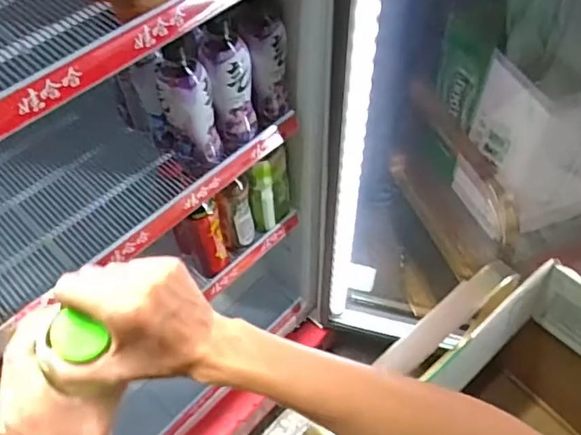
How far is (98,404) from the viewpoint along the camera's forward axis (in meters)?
0.397

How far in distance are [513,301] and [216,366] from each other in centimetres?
45.1

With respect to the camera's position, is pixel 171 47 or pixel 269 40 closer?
pixel 171 47

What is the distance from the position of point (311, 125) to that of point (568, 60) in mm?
785

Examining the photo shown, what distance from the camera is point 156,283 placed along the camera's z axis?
367 mm

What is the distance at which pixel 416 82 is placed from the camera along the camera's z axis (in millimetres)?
1374

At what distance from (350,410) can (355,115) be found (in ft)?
1.626

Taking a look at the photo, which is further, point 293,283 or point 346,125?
point 293,283

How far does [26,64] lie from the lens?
1.723ft

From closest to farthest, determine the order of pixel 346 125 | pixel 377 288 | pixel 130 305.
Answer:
pixel 130 305, pixel 346 125, pixel 377 288

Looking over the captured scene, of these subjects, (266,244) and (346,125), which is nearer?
(346,125)

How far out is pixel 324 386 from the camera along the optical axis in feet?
1.232

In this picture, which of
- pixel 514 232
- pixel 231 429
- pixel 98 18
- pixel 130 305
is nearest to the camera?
pixel 130 305

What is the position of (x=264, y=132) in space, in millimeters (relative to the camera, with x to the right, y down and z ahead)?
(-39, -126, 783)

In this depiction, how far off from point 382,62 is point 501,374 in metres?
0.861

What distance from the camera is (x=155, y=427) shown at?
116.9 cm

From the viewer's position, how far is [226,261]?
0.951 meters

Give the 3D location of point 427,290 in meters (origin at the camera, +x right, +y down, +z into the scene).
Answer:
(0.409, 0.218, 1.568)

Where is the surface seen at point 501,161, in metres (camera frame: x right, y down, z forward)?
(0.405, -0.108, 1.007)

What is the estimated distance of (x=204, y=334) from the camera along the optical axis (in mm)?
394

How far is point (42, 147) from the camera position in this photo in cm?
81.6

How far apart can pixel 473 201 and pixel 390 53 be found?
50.0 centimetres

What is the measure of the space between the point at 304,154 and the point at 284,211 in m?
0.137
